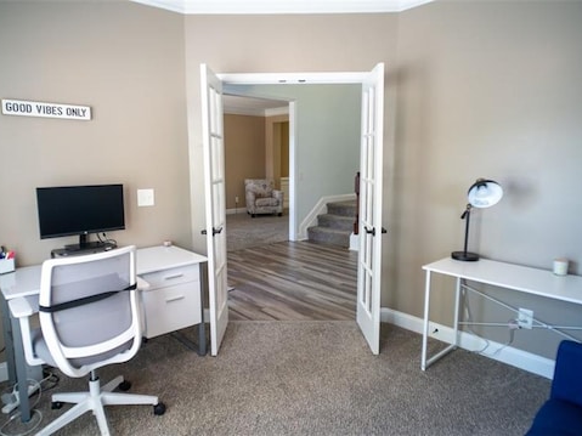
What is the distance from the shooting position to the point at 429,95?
2943 millimetres

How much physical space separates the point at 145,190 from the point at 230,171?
6.83 meters

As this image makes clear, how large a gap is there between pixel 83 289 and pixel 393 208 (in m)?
2.34

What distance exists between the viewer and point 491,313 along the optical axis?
2.78 m

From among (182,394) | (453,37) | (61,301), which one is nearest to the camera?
(61,301)

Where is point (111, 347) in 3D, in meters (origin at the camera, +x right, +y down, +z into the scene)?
(-0.84, 0.61, 1.84)

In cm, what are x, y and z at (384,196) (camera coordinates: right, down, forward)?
(75, -18, 326)

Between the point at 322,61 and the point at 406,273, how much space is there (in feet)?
5.86

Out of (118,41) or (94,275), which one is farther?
(118,41)

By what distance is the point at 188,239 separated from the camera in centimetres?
326

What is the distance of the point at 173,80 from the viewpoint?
3.03m

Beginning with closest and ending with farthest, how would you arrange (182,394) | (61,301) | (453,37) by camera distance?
(61,301) < (182,394) < (453,37)

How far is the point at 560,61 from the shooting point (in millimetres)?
2380

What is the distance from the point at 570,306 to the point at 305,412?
1683 mm

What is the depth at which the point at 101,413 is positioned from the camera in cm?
193

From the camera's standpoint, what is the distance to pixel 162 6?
288 cm

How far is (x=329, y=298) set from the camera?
4.01m

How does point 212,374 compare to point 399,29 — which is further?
point 399,29

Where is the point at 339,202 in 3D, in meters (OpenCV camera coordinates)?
(0.85, -0.28, 7.09)

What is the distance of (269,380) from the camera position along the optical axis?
98.1 inches

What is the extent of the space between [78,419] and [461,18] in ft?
11.0

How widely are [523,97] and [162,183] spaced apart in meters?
2.52

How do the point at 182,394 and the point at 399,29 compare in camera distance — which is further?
the point at 399,29
